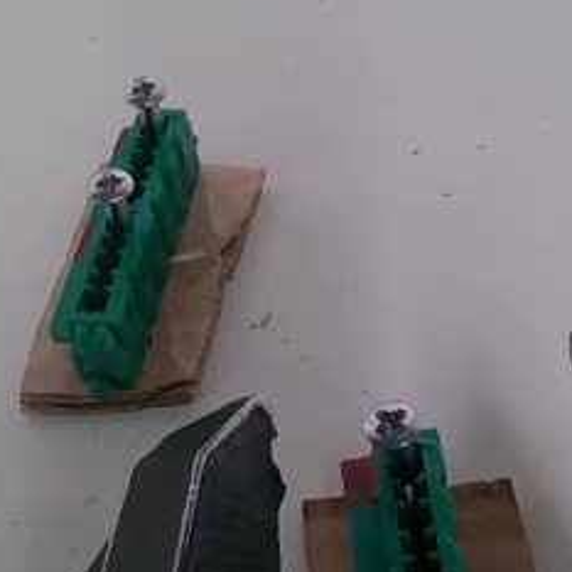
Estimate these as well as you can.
Operator: how wide would u say the green screw holder at (x=109, y=303) is
Use a full sentence.
Robot: Measured across, the green screw holder at (x=109, y=303) comes to 0.5 inches.
